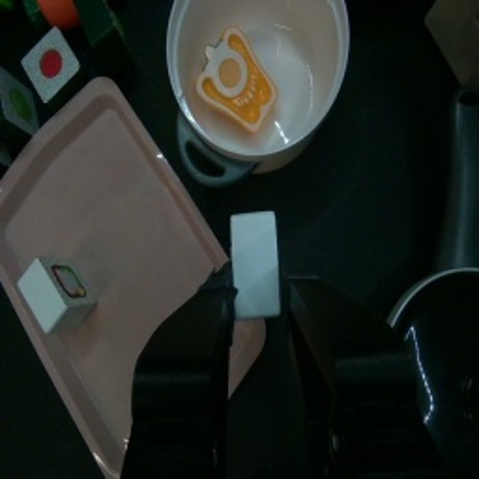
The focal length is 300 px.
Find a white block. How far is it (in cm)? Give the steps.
Position in the image: (255, 268)
Endpoints: (233, 266), (278, 263)
Apparent span = √((278 − 233)² + (266 − 263)²) = 45 px
Real span ≈ 1.9 cm
Depth = focal length × real span ÷ apparent span = 300 × 1.9 ÷ 45 = 12.7 cm
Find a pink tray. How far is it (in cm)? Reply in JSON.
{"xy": [94, 246], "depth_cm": 24.8}
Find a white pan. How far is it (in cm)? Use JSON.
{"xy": [305, 98], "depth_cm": 22.9}
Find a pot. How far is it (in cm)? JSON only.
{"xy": [446, 365], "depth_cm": 20.8}
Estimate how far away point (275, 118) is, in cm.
23.2
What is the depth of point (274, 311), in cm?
12.2
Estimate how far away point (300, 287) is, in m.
0.109
